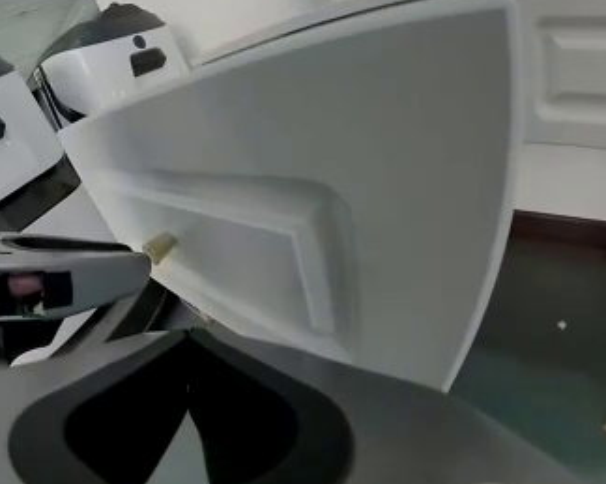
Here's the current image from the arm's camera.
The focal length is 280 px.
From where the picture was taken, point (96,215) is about 26.5 inches away.
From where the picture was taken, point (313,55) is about 2.5 inches away.
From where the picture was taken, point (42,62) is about 22.3 inches away.
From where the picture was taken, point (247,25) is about 31.8 inches away.
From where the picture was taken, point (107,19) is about 23.3 inches away.
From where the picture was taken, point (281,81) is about 2.8 inches away.
